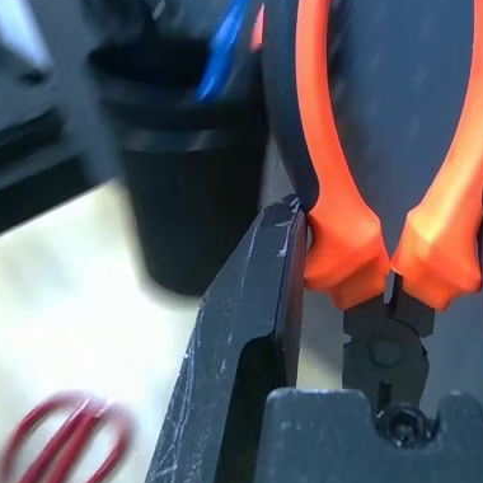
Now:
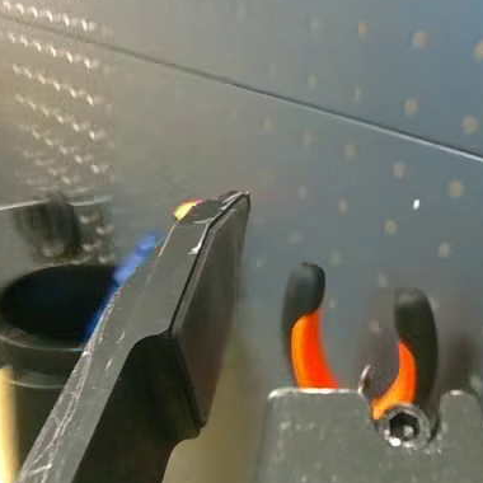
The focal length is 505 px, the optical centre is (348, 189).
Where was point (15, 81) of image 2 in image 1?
out of view
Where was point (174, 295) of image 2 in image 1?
on the gripper
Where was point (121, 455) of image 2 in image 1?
on the gripper
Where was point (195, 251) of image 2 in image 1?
on the gripper
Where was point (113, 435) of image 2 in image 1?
on the gripper
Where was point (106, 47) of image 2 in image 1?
out of view
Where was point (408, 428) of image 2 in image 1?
on the gripper
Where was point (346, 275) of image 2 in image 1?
out of view
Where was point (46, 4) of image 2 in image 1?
out of view
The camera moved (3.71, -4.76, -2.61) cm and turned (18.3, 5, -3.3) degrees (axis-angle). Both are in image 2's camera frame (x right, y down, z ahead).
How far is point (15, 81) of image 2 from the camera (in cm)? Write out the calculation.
Match in image 1: out of view, so can't triangulate
Depth: about 44.3 cm
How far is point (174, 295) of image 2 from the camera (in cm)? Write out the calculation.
Match in image 1: it moves with the camera, so can't triangulate
Depth: about 8.4 cm
